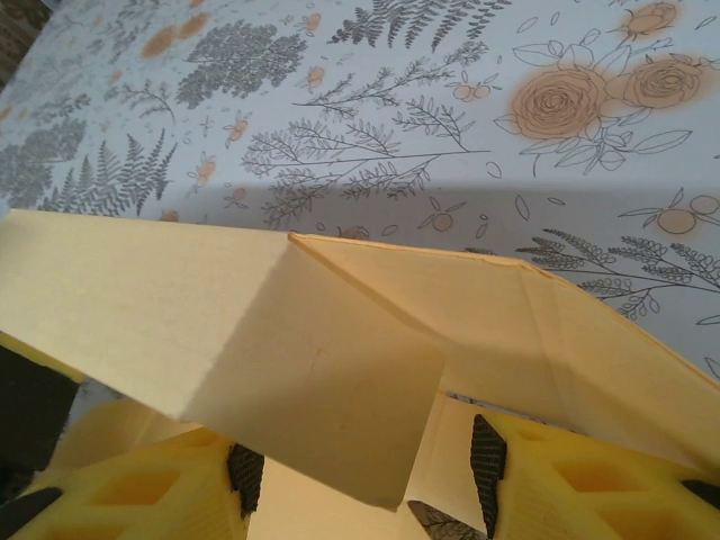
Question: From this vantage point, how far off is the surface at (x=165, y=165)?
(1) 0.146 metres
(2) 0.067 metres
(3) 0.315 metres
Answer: 3

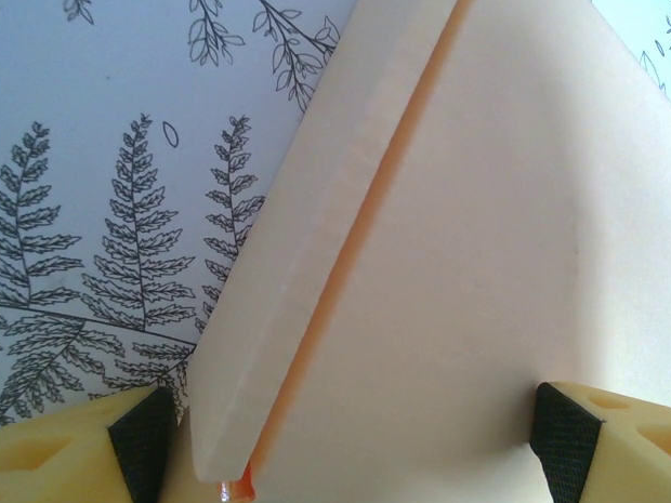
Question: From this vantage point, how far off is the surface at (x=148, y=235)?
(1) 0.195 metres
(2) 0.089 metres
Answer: 2

